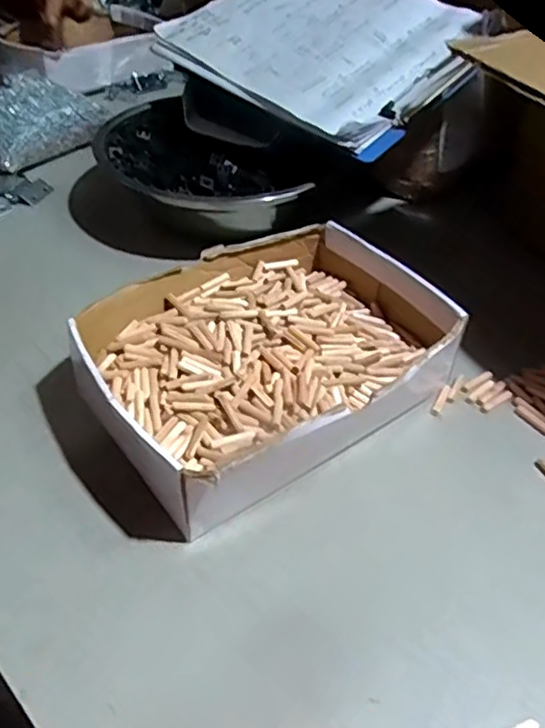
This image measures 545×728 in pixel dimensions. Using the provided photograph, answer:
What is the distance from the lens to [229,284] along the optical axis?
0.515m

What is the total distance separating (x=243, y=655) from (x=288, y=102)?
1.501 feet

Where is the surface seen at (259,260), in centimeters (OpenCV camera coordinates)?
(-1.1, -8.5, 52.6)

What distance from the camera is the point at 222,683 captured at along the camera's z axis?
1.062 ft

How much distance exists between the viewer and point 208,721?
31.1cm

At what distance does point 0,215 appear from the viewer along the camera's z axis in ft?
2.134

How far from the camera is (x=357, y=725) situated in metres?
0.313

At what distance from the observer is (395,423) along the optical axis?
1.495ft

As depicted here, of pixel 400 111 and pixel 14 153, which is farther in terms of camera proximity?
pixel 14 153

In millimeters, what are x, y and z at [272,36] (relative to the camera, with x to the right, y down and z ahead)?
(1, -333, 646)

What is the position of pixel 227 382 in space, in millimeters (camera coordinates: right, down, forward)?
(-31, 12, 439)

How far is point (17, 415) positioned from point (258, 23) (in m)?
0.477

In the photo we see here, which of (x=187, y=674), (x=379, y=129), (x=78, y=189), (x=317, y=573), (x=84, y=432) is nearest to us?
(x=187, y=674)

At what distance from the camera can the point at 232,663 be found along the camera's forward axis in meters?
0.332

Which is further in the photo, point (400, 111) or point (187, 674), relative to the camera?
point (400, 111)

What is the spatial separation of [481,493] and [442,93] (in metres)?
0.352

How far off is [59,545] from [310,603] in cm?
15.2

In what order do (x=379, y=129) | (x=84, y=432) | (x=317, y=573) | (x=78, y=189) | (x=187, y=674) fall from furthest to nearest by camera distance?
(x=78, y=189), (x=379, y=129), (x=84, y=432), (x=317, y=573), (x=187, y=674)

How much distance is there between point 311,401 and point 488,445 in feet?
0.424

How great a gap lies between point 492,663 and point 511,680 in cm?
1.2

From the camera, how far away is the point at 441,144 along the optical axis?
2.159 ft

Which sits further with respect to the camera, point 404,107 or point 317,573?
point 404,107

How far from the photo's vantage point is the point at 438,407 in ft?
1.528
